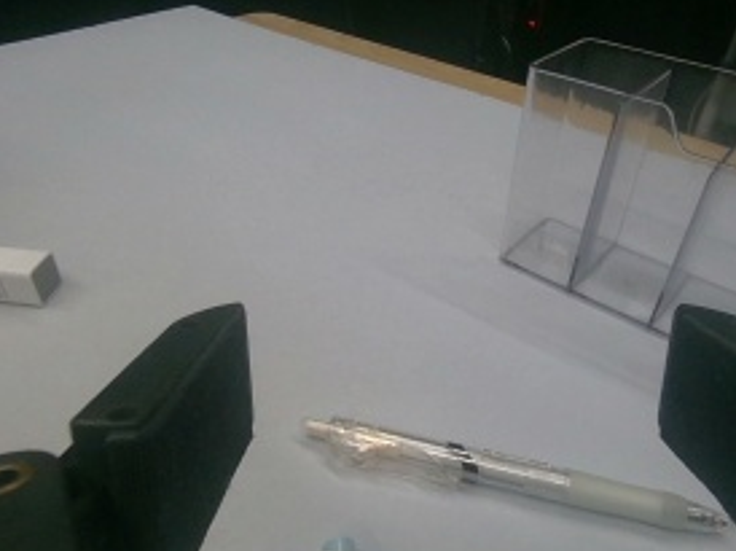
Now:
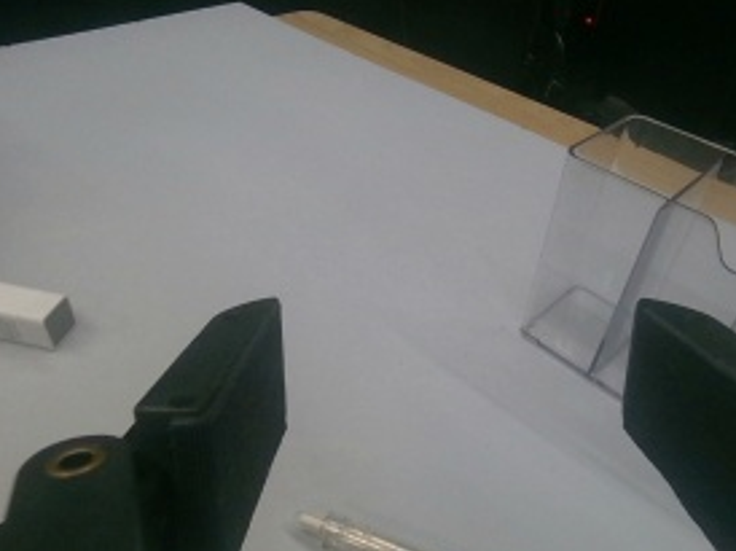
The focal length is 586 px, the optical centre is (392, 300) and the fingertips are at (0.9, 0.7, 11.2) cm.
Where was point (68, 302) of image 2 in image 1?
[53, 259]
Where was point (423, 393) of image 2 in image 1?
[412, 315]
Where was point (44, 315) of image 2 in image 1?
[30, 270]
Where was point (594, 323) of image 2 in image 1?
[568, 247]
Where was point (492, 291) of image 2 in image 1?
[468, 231]
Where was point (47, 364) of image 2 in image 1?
[36, 320]
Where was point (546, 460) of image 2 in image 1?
[537, 362]
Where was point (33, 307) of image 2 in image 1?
[18, 264]
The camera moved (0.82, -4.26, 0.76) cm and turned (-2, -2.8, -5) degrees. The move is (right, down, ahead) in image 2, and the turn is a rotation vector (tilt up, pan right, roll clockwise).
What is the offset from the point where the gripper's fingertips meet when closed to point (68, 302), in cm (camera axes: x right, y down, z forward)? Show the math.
Same point in image 1: (53, 259)
Lens distortion: small
Without the rotation = (53, 259) rotated by (2, 2.8, 5) degrees = (95, 212)
Shift in y = 212 - 302 = -90 px
Pixels from centre = 212 - 300 = -88 px
Depth = (focal length * move down - pixels from centre * move ahead) / shift = (586 * (-4.26) - (-88) * 0.76) / (-90) = (-2496.36 - (-66.88)) / (-90) = -2429.48 / (-90) = 27.0 cm
Right of the camera = (x - centre x) * depth / focal length = (68 - 392) * 27.0 / 586 = -14.9 cm
Down from the camera = (y - centre y) * depth / focal length = (302 - 300) * 27.0 / 586 = 0.1 cm
From the fingertips = (right, down, depth) - fingertips = (-14.9, 0.1, 27.0) - (0.9, 0.7, 11.2) = (-15.8, -0.6, 15.8) cm
Between the fingers? no
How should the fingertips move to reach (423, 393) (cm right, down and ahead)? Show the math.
Same point in image 1: (412, 315)
Lens distortion: small
Without the rotation = (412, 315) rotated by (2, 2.8, 5) degrees = (440, 298)
Shift in y = 298 - 393 = -95 px
Pixels from centre = 298 - 300 = -2 px
Depth = (focal length * move down - pixels from centre * move ahead) / shift = (586 * (-4.26) - (-2) * 0.76) / (-95) = (-2496.36 - (-1.52)) / (-95) = -2494.84 / (-95) = 26.3 cm
Right of the camera = (x - centre x) * depth / focal length = (423 - 392) * 26.3 / 586 = 1.4 cm
Down from the camera = (y - centre y) * depth / focal length = (393 - 300) * 26.3 / 586 = 4.2 cm
From the fingertips = (right, down, depth) - fingertips = (1.4, 4.2, 26.3) - (0.9, 0.7, 11.2) = (0.5, 3.5, 15.1) cm
Between the fingers? no
